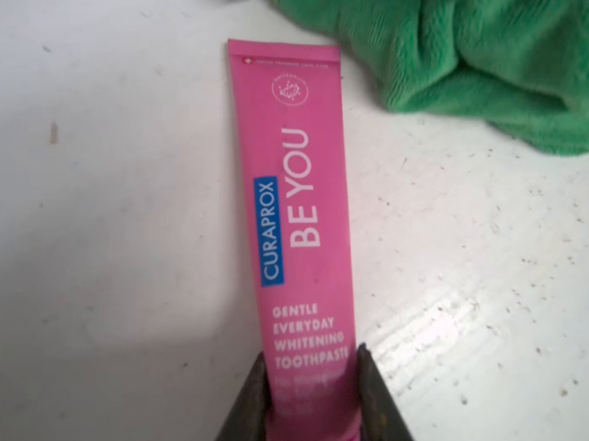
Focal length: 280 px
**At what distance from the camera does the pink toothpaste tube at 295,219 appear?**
9.0 cm

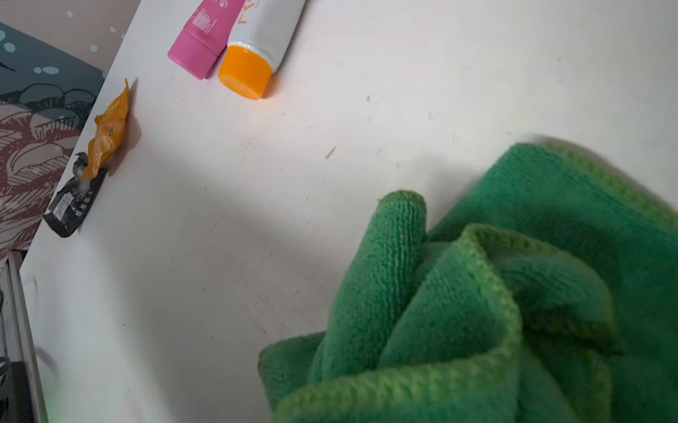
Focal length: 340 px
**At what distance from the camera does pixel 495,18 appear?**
10.8 cm

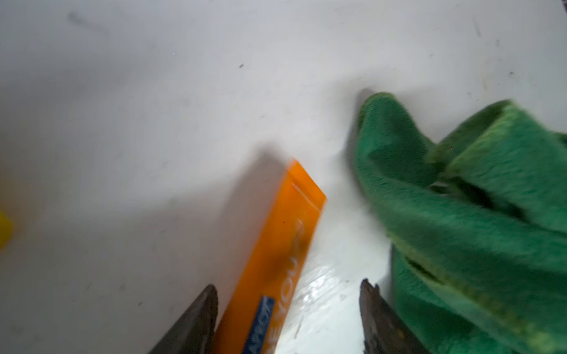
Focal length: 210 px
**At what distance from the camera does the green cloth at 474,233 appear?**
8.5 cm

